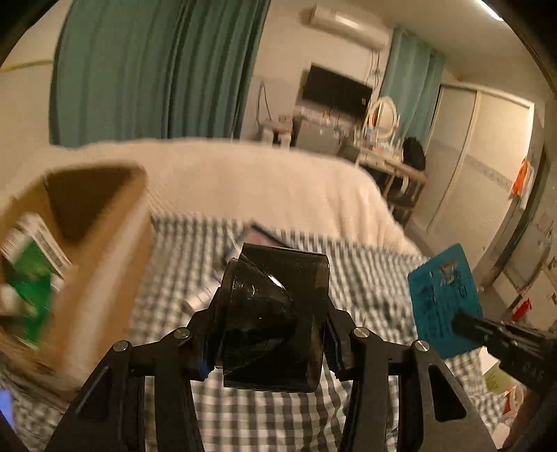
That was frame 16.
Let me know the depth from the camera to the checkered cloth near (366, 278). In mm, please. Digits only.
352
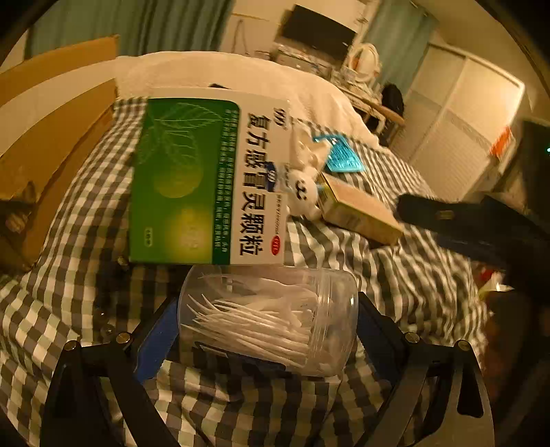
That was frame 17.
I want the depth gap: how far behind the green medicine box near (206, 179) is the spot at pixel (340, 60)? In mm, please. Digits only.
1458
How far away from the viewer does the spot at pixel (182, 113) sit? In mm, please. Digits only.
77
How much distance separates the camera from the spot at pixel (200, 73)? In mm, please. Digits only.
339
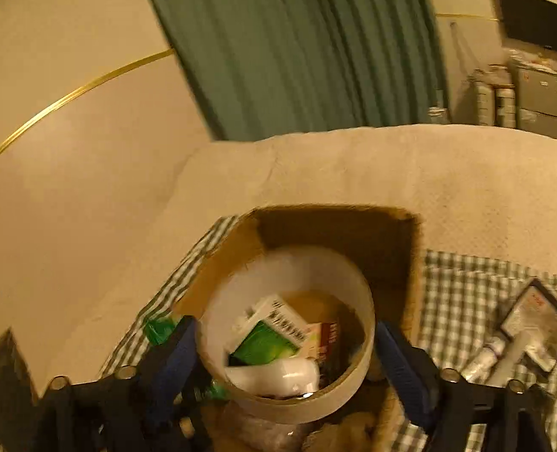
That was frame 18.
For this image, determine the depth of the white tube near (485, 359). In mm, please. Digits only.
206
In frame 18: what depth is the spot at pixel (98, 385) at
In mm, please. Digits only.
59
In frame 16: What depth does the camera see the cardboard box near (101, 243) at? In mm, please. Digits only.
151
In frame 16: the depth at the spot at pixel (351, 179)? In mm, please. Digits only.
591
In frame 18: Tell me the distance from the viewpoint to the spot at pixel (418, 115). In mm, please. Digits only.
1842
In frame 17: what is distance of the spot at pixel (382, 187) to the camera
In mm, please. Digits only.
309
